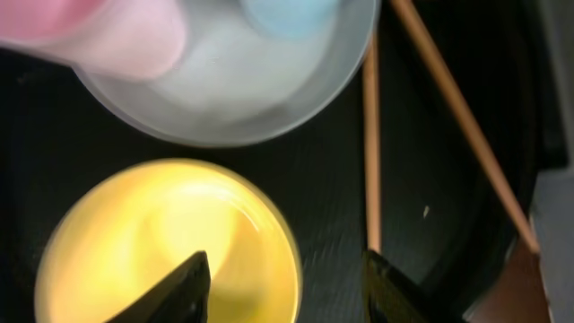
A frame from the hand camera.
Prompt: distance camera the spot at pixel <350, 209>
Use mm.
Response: 187 mm.

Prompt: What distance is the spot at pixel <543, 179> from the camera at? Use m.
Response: The spot at pixel <543, 179> sits about 0.179 m away.

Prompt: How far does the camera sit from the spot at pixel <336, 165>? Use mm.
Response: I'd say 188 mm.

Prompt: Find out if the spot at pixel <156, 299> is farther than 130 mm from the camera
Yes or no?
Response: no

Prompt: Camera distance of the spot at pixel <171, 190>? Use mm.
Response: About 178 mm from the camera.

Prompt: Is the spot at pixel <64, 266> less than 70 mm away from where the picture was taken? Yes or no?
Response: no

